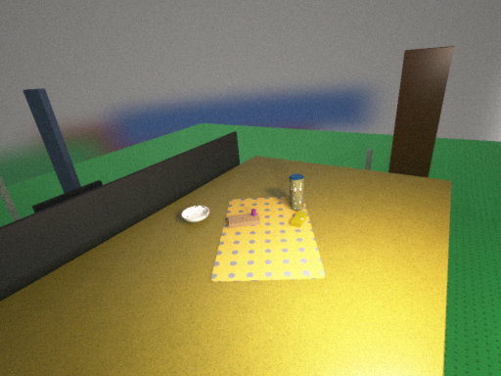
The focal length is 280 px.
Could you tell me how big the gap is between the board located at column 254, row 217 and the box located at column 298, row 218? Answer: 0.107 metres
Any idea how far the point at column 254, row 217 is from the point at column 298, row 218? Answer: 0.157 metres
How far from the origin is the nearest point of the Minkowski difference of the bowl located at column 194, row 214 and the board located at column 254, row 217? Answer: 0.079 metres
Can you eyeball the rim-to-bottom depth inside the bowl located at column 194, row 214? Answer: 0.024 metres
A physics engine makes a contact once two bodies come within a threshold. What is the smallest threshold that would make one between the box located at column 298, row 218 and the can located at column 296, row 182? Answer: 0.022 metres
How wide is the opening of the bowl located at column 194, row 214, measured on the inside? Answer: 0.100 metres
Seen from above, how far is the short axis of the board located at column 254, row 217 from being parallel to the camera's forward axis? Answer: 6°
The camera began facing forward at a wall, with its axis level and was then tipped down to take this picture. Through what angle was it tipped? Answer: 25°
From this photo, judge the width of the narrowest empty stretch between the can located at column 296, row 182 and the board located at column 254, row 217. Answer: 0.130 metres
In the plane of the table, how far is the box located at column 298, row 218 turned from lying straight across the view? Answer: 63°
